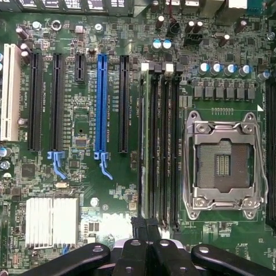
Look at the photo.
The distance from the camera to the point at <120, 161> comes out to 21.4 centimetres.
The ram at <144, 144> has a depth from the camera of 21.5 centimetres.
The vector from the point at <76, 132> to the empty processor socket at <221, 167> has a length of 14.2 centimetres.
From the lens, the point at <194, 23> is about 21.4 centimetres away.
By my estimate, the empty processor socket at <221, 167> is 21.8 centimetres from the camera.
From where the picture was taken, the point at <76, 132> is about 21.3 centimetres away.
